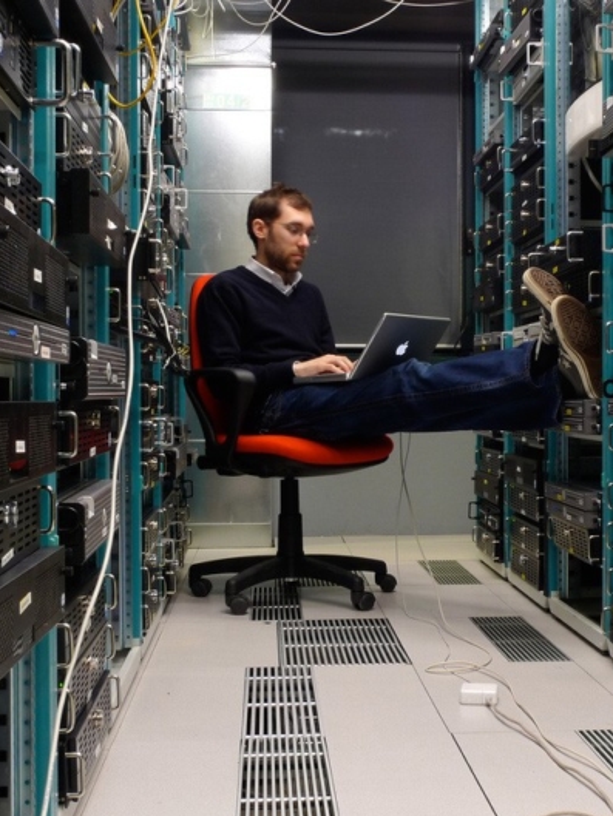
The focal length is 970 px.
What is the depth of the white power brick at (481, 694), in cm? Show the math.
Edges: (459, 693), (498, 695)
Actual size ~ 9.0 cm
Apparent size = sqrt((498 - 459)**2 + (695 - 693)**2) = 39 px
Distance = focal length * actual size / apparent size = 970 * 9.0 / 39 = 223.8 cm
